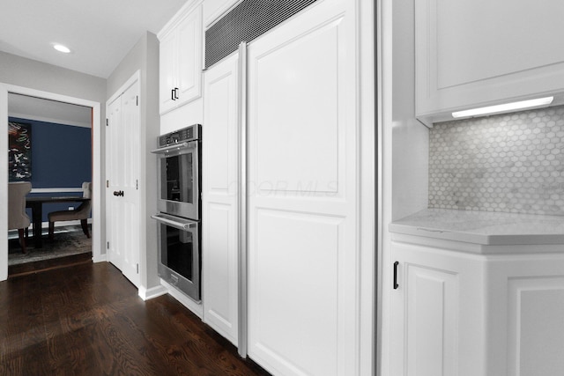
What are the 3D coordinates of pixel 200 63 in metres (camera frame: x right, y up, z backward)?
(-0.63, 0.96, -2.00)

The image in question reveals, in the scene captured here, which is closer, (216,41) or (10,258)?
(216,41)

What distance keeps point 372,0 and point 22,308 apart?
11.2 feet

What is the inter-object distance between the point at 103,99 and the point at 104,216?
1.63 meters

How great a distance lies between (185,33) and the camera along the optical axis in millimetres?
2178

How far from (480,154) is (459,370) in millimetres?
893

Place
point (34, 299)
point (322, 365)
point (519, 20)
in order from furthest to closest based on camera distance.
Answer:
point (34, 299) > point (322, 365) > point (519, 20)

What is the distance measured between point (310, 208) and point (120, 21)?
2.58 meters

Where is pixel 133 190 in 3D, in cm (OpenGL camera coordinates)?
(-158, -3, -276)

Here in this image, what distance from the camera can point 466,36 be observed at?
0.98 m

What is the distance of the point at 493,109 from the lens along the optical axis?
1.06 m

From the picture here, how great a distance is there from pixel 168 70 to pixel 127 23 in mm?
577

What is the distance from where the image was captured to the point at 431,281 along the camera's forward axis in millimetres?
876

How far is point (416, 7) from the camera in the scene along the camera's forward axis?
1103 mm

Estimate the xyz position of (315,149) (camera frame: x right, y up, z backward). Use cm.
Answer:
(15, 17, -116)

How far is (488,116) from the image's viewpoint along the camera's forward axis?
1.18 metres

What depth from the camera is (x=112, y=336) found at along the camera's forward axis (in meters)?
1.84

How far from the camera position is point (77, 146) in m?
6.57

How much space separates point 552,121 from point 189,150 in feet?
6.69

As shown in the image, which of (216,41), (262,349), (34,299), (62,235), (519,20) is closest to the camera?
(519,20)

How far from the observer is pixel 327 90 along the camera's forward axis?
1110 mm

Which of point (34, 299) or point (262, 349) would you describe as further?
point (34, 299)

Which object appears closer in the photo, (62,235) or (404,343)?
(404,343)
